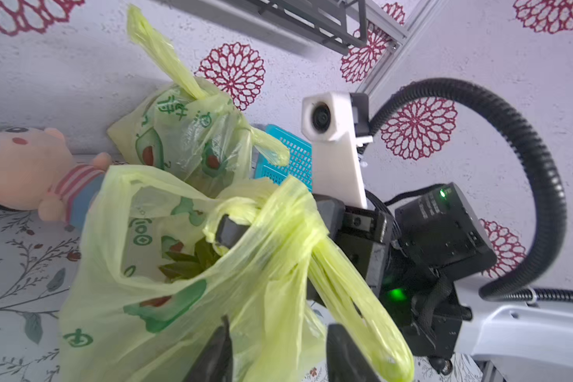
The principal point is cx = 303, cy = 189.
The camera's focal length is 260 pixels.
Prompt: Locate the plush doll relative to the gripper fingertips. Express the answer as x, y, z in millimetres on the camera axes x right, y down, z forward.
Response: -310, -71, 208

